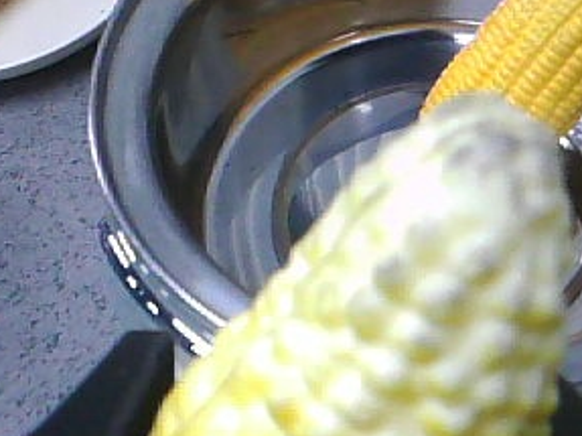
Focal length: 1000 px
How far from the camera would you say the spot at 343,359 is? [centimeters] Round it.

8

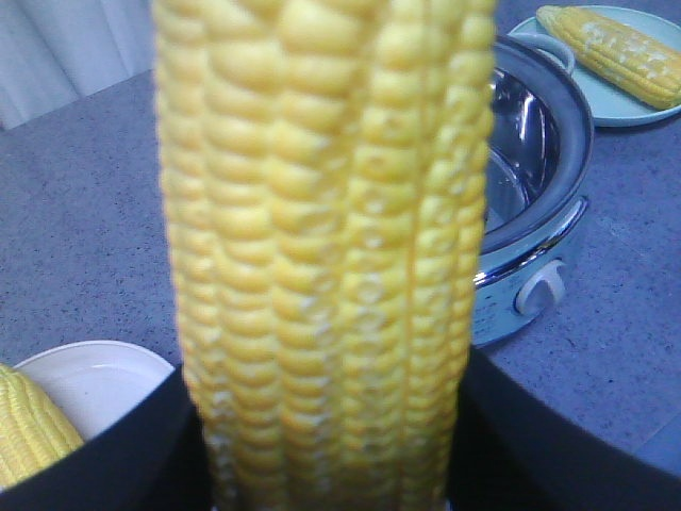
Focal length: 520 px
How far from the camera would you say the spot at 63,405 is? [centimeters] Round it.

38

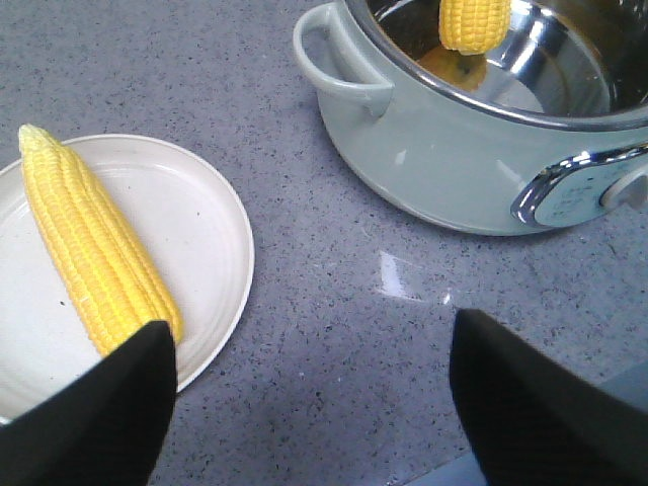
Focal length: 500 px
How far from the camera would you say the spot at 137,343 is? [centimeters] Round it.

10

